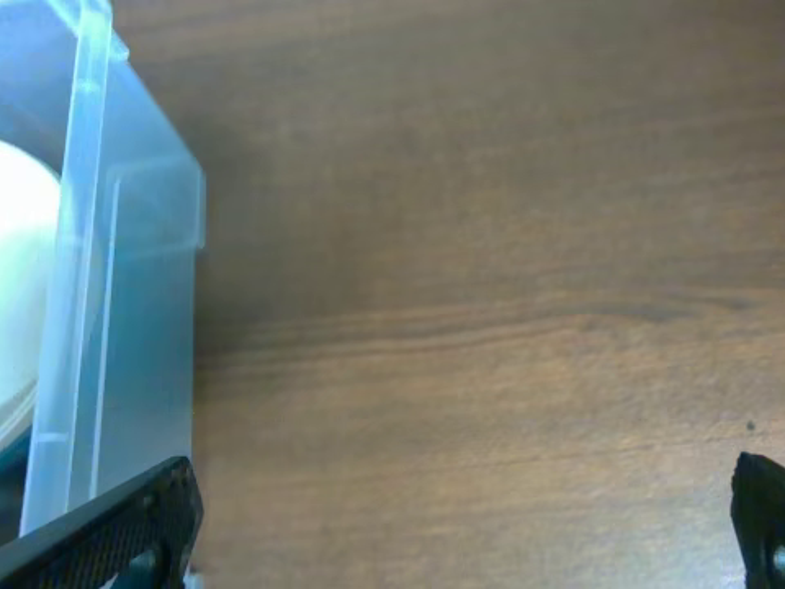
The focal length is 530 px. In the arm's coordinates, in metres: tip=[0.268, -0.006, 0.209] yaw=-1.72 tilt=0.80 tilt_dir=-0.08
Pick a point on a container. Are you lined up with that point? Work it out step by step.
Container: at (38, 84)
Going straight down, the gripper lands at: (480, 496)
Error right in the picture: about -0.257 m
Error up in the picture: about 0.223 m
Picture right, in the arm's axes = (cos(yaw), sin(yaw)) = (cos(-1.72), sin(-1.72)) = (-0.149, -0.989)
Picture up, in the arm's axes = (-sin(yaw), cos(yaw)) = (0.989, -0.149)
Move = error right * picture right + error up * picture up = -0.257 * (-0.149, -0.989) + 0.223 * (0.989, -0.149) = (0.259, 0.221) m
Goal = tip + move = (0.268, -0.006) + (0.259, 0.221) = (0.527, 0.215) m
Length of the move = sqrt(0.259^2 + 0.221^2) = 0.340 m
Lined up (within 0.02 m)? 0.340 >= 0.02, so no
